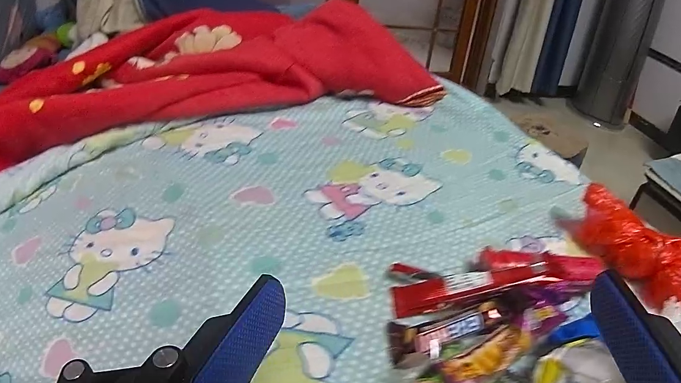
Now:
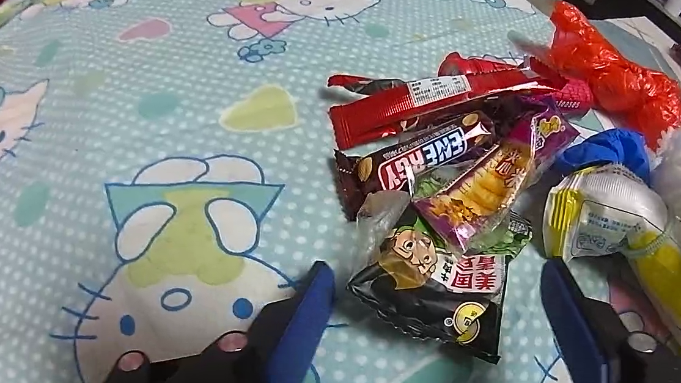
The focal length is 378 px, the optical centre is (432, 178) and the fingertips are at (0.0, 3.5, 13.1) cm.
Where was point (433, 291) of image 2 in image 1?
out of view
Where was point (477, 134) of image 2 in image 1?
[491, 316]
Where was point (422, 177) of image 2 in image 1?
[447, 345]
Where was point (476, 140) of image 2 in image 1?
[490, 321]
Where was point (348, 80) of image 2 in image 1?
[405, 268]
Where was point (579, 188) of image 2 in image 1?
[560, 358]
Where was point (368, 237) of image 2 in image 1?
[400, 382]
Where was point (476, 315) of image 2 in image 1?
out of view
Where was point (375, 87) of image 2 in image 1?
[423, 276]
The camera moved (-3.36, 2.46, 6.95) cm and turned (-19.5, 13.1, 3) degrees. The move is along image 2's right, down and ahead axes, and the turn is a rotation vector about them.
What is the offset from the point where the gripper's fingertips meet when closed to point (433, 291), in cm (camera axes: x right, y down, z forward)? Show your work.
Same point in image 1: out of view, so can't triangulate
Estimated depth: about 11.3 cm
Right of the camera = (x - centre x) * depth / focal length = (433 - 432) * 11.3 / 378 = 0.0 cm
Down from the camera = (y - centre y) * depth / focal length = (291 - 178) * 11.3 / 378 = 3.4 cm
Offset = (right, down, depth) - fingertips = (0.0, 3.4, 11.3) - (0.0, 3.5, 13.1) = (0.0, -0.1, -1.8) cm
Is that point where the fingertips would close? yes
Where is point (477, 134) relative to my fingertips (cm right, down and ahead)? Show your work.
Same point in image 1: (491, 316)
Lens distortion: small
Corrected for the turn = (491, 316) rotated by (19.5, -13.1, -3) degrees = (406, 180)
Parallax in x = 406 - 477 = -71 px
Pixels from centre = 406 - 432 = -26 px
Depth = (focal length * move right - pixels from centre * move ahead) / parallax = (378 * (-3.36) - (-26) * 6.95) / (-71) = (-1270.08 - (-180.7)) / (-71) = -1089.38 / (-71) = 15.3 cm
Right of the camera = (x - centre x) * depth / focal length = (477 - 432) * 15.3 / 378 = 1.8 cm
Down from the camera = (y - centre y) * depth / focal length = (134 - 178) * 15.3 / 378 = -1.8 cm
Offset = (right, down, depth) - fingertips = (1.8, -1.8, 15.3) - (0.0, 3.5, 13.1) = (1.8, -5.3, 2.2) cm
Is that point where the fingertips would close? no
